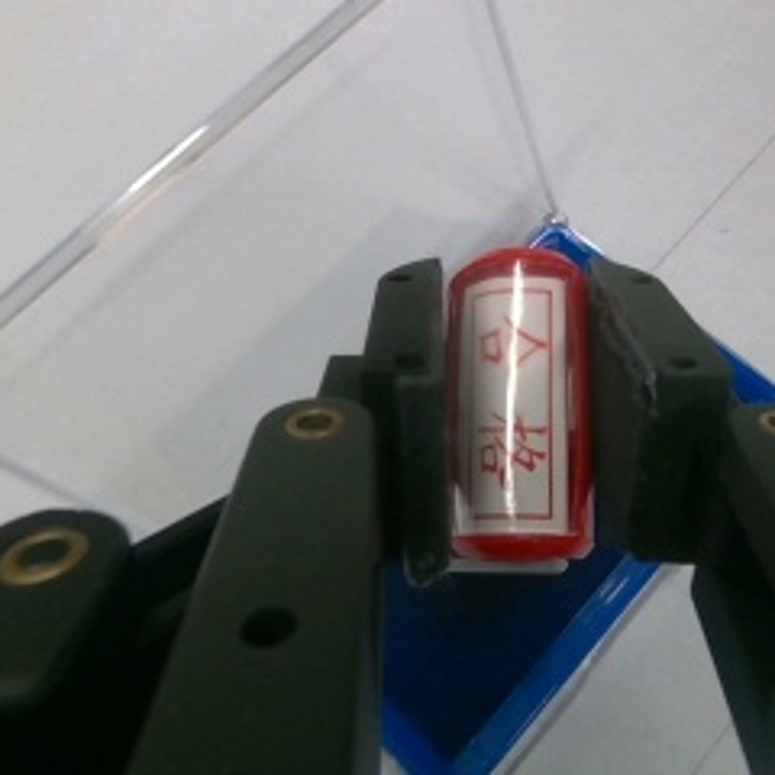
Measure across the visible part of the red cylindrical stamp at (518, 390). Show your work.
Real size ~ 4.7 cm
Edges: (515, 249), (523, 559)
Apparent size = sqrt((523 - 515)**2 + (559 - 249)**2) = 310 px
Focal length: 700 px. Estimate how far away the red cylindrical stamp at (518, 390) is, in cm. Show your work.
Distance from the camera = focal length * real size / apparent size = 700 * 4.7 / 310 = 10.6 cm
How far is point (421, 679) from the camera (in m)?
0.168
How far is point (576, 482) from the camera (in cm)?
10.3
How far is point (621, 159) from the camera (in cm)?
22.5
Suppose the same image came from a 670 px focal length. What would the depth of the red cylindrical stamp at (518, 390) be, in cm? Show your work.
Distance from the camera = focal length * real size / apparent size = 670 * 4.7 / 310 = 10.2 cm
